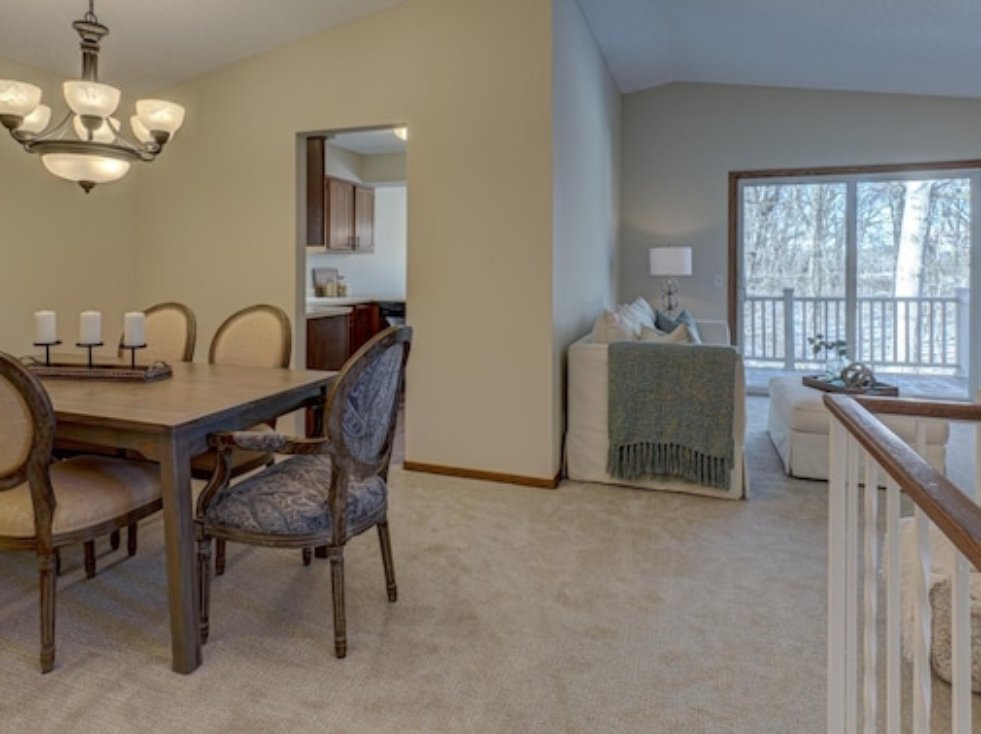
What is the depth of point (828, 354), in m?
4.152
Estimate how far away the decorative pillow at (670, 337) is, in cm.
348.6
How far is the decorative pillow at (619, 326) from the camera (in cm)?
364.2
